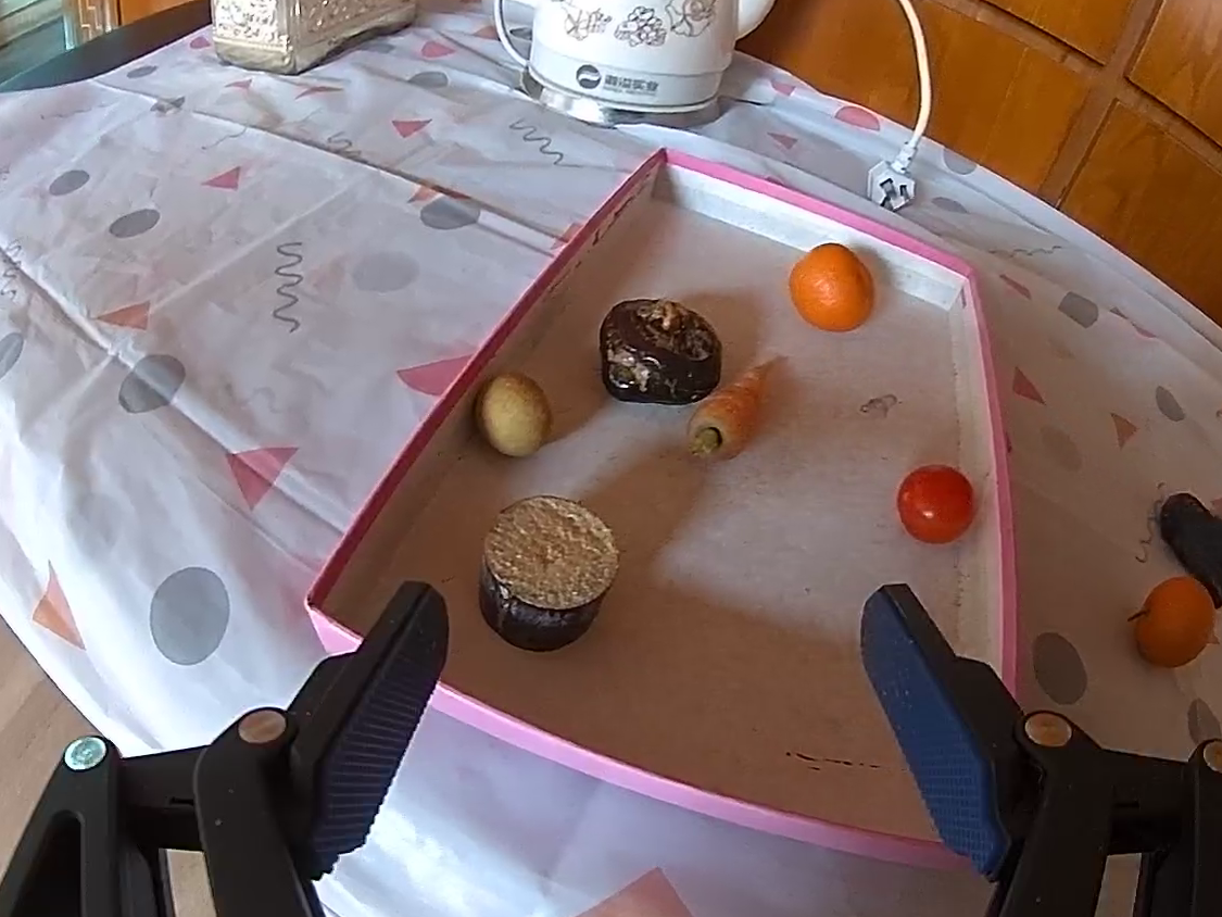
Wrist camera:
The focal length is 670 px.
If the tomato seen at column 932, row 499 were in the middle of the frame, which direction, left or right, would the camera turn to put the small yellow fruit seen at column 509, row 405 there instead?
Left

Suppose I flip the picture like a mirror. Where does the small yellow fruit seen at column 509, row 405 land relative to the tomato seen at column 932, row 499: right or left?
Right

